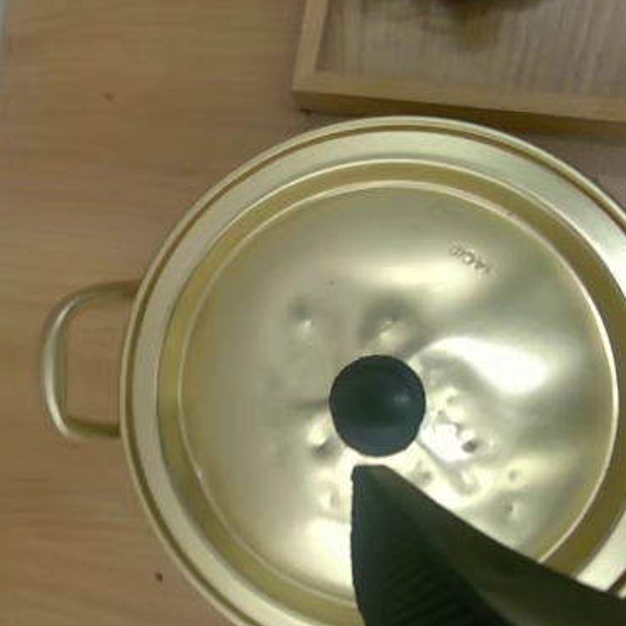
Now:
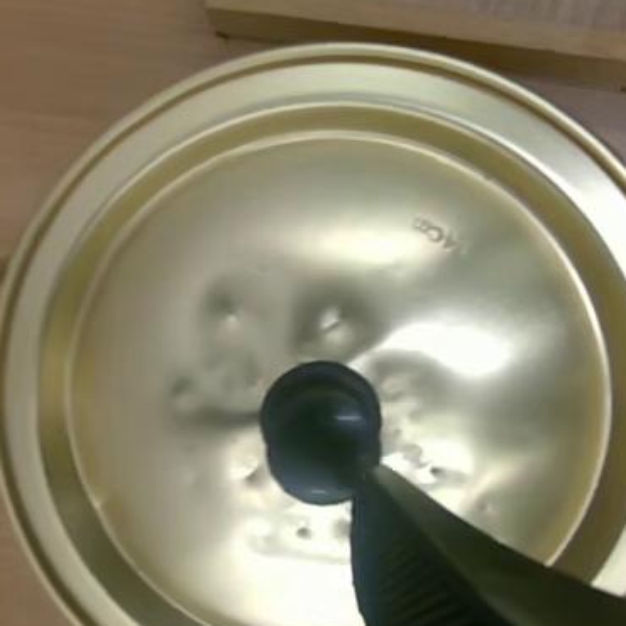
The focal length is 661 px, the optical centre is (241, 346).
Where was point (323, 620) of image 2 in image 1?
hidden
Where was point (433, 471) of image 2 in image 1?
[466, 447]
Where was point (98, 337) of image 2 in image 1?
[205, 338]
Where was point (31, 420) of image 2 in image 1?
[152, 401]
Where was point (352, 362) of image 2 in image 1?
[403, 357]
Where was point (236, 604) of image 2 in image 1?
[304, 558]
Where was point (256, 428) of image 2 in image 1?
[326, 409]
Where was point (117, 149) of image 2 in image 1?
[225, 196]
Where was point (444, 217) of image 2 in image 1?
[476, 245]
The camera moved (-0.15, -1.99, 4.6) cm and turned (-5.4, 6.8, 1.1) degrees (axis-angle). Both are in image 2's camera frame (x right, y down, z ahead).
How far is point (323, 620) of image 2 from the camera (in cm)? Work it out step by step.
Match in image 1: hidden, so can't triangulate
Depth: about 16.8 cm
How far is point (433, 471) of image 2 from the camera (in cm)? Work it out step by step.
Match in image 1: (466, 447)
Lens distortion: small
Without the rotation = (466, 447) rotated by (5.4, -6.8, -1.1) degrees = (381, 378)
Shift in y = 378 - 471 = -93 px
Pixels from centre = 378 - 346 = 32 px
Depth = (focal length * move down - pixels from centre * move ahead) / shift = (661 * (-1.99) - 32 * 4.6) / (-93) = (-1315.39 - 147.2) / (-93) = -1462.59 / (-93) = 15.7 cm
